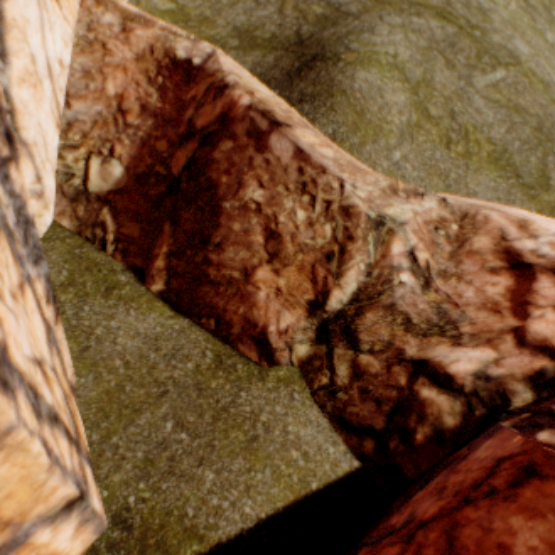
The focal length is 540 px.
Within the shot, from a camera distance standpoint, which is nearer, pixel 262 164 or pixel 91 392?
pixel 91 392

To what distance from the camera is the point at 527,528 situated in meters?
3.65

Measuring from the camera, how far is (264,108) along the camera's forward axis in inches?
363

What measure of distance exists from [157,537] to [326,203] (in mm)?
5259

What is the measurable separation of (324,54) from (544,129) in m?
5.23

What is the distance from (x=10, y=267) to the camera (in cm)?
608

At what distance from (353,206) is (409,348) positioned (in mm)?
2451

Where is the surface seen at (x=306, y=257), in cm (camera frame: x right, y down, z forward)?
(44, -26, 818)

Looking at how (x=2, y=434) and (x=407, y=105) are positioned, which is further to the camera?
(x=407, y=105)

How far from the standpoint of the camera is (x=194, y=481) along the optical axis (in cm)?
636

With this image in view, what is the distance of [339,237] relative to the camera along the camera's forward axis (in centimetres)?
826

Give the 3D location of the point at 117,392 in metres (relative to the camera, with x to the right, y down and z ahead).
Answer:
(-2.25, 1.65, 7.52)

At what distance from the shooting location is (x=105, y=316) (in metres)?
8.45

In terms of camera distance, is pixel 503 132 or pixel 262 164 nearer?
pixel 262 164

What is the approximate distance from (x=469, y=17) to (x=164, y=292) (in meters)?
11.6

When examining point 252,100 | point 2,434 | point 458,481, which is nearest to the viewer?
point 2,434

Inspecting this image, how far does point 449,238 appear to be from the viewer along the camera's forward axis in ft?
27.6

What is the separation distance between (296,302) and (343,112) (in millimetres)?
4997

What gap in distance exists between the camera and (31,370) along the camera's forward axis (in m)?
5.28

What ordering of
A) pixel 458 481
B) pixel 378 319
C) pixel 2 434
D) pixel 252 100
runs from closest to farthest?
pixel 2 434
pixel 458 481
pixel 378 319
pixel 252 100

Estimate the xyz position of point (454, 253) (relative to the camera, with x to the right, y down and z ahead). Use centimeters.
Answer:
(269, -31, 823)

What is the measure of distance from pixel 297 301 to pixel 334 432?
2.04 meters

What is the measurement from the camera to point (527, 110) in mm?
12790
